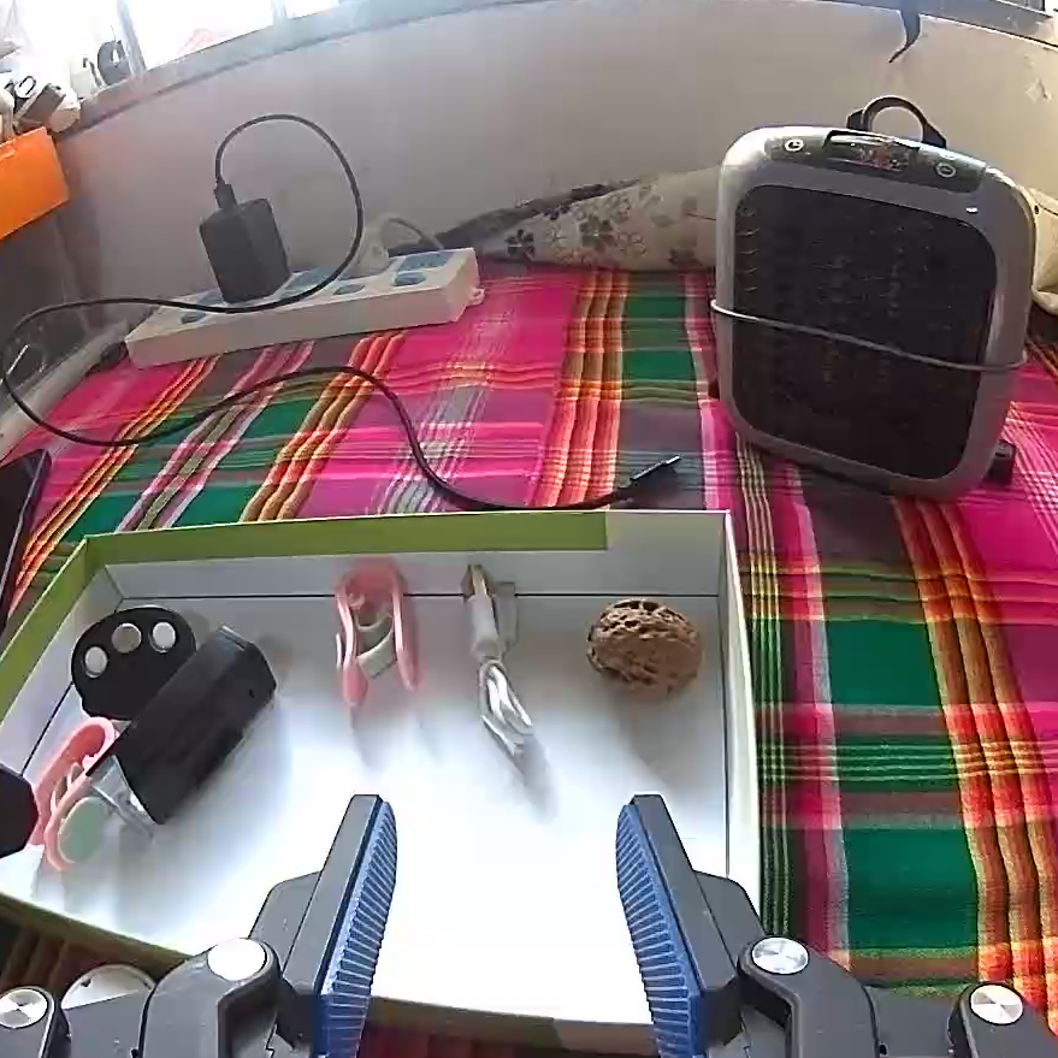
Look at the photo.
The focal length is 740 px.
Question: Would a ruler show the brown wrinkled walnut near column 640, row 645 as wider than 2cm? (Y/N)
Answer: Y

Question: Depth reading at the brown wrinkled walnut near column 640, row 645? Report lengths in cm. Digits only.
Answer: 19.3

